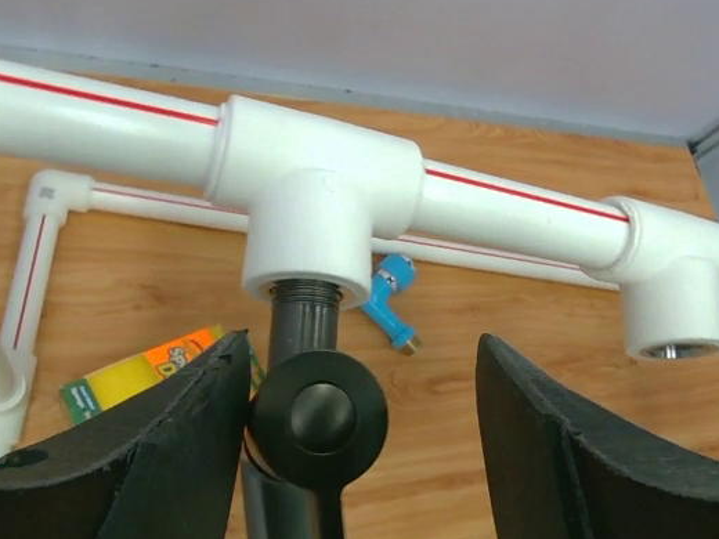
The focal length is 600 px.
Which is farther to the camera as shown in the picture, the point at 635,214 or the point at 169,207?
the point at 169,207

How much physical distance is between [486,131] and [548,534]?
0.754 metres

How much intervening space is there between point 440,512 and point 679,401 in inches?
14.41

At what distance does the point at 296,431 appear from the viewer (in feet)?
0.412

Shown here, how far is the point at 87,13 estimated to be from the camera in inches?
22.93

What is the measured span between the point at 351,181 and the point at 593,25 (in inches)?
25.71

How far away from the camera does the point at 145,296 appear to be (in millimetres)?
540

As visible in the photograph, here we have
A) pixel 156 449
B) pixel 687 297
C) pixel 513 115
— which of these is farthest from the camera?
pixel 513 115

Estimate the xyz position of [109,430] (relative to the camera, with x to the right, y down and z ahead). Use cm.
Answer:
(-3.6, 2.3, 8.6)

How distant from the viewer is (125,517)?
6.8 cm

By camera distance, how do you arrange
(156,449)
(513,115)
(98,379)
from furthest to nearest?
(513,115)
(98,379)
(156,449)

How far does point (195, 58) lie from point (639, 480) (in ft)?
2.229

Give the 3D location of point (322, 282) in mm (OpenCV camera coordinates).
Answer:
(-10, 4, 166)

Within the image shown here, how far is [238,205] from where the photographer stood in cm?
17.4

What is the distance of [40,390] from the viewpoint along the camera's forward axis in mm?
478

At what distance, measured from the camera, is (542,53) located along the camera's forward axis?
734mm

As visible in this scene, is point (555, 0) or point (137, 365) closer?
point (137, 365)

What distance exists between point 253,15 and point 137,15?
11.4 cm

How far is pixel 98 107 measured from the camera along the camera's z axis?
0.516 feet

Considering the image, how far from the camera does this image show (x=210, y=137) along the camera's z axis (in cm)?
16.5

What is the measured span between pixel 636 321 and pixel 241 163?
0.519 ft

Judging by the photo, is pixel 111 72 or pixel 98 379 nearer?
pixel 98 379

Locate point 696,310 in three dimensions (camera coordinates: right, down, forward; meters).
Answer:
(0.122, 0.015, 0.213)
